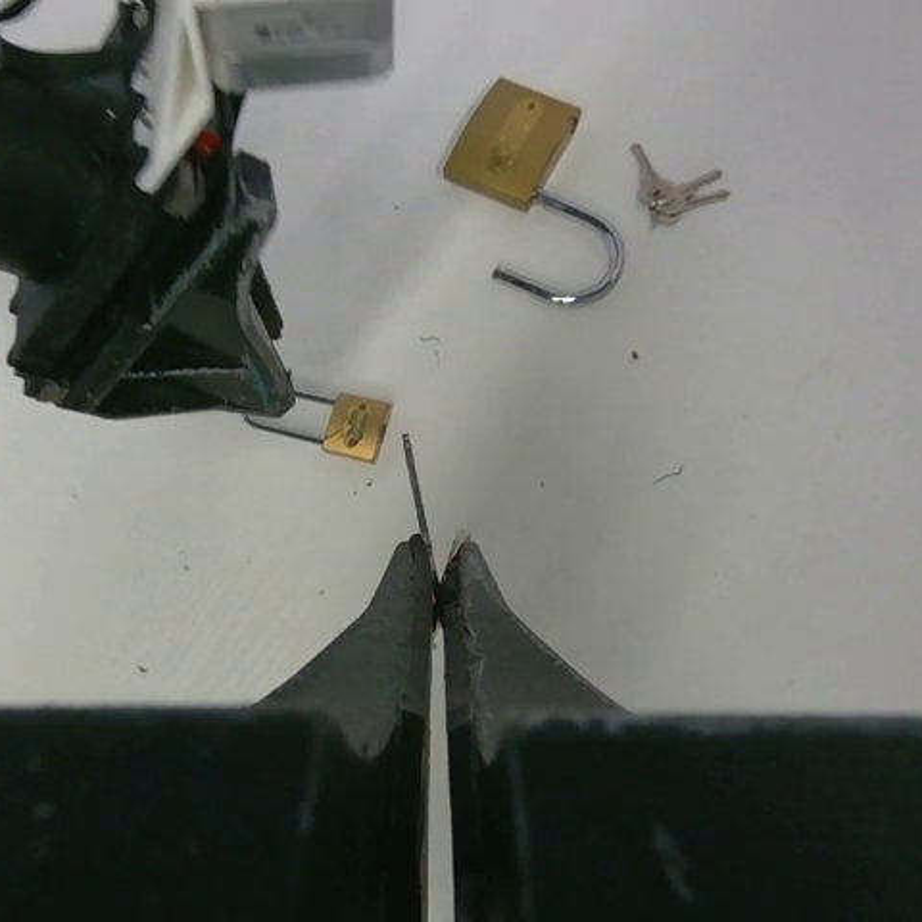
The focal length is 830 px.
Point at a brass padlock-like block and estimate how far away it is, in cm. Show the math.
Position in the image: (523, 123)
Opposite edges: (469, 120), (554, 166)
Apparent span = √((554 - 469)² + (166 - 120)²) = 97 px
Real span ≈ 5.4 cm
Distance from the camera = focal length · real span / apparent span = 830 · 5.4 / 97 = 46.2 cm
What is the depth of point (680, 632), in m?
0.37
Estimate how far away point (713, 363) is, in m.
0.41
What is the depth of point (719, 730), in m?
0.03
